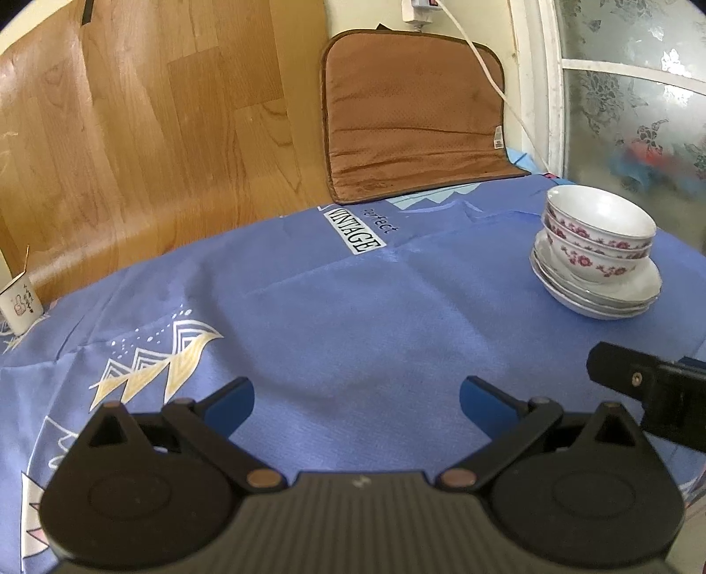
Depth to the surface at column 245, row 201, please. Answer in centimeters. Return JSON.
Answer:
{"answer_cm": 51.6}
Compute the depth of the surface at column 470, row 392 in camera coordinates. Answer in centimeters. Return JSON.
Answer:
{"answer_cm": 12.4}
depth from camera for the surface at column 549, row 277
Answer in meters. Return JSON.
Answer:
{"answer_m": 0.210}
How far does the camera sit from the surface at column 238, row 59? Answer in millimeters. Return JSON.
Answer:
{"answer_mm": 390}
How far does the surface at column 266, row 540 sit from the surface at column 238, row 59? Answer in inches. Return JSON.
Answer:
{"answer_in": 22.8}
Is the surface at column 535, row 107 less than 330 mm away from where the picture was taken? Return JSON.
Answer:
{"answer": false}
